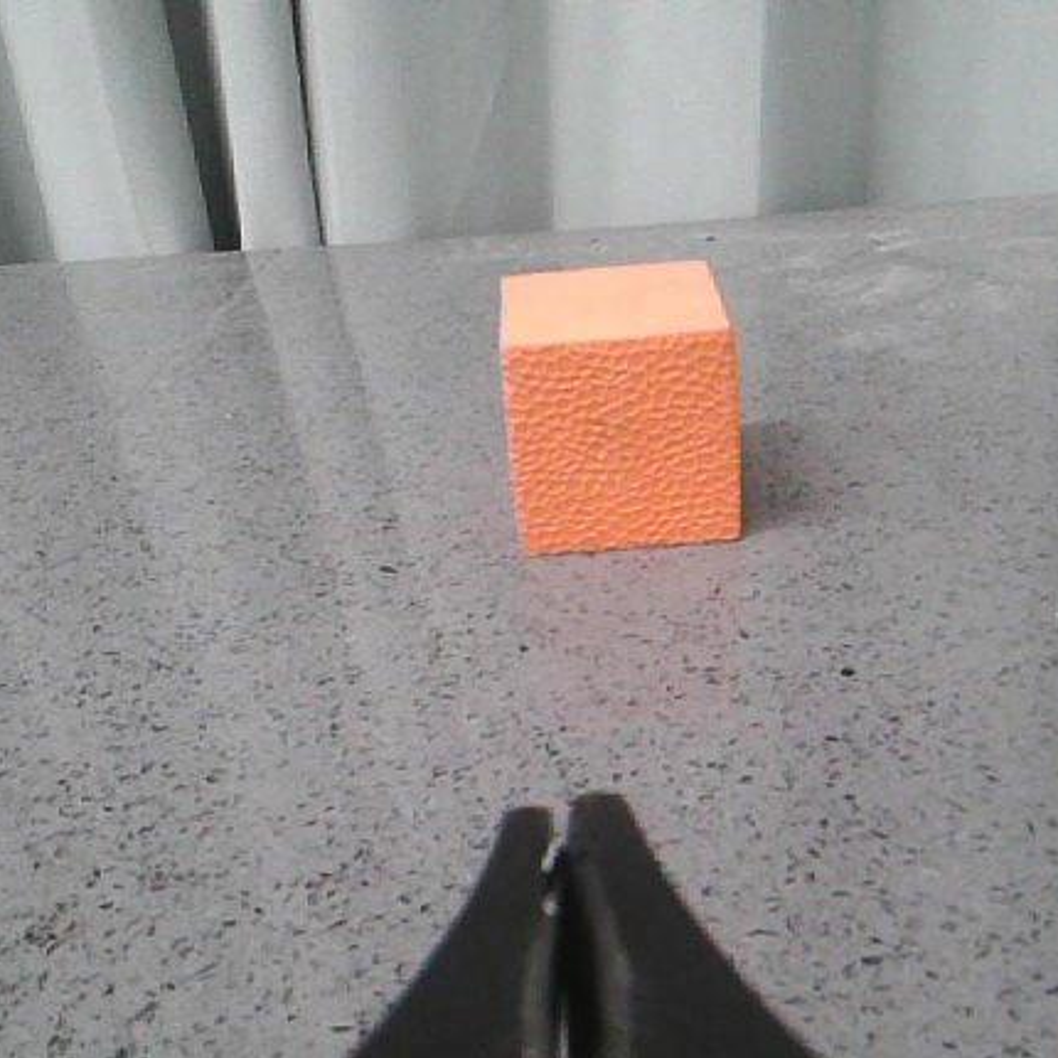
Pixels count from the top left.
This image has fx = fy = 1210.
Edge to edge, the orange cube spans 5.8 cm.
The range from the camera to the orange cube is 29.8 cm.
